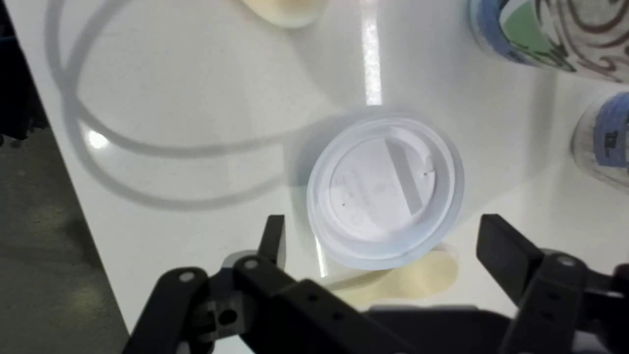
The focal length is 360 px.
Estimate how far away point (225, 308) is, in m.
0.112
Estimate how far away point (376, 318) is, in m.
0.093
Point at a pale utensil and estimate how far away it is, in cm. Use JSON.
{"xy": [428, 275], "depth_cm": 23.5}
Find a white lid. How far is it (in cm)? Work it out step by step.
Position in the image: (378, 196)
Edges: (340, 263), (426, 124)
Size in pixels = √((426 - 340)² + (263 - 124)²) = 163 px
True size ≈ 9.8 cm
Distance = focal length × true size / size in pixels = 360 × 9.8 / 163 = 21.6 cm
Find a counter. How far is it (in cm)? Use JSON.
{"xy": [186, 89], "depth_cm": 18.4}
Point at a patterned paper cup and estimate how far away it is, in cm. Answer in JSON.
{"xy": [565, 34], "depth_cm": 13.3}
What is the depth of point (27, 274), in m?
1.142
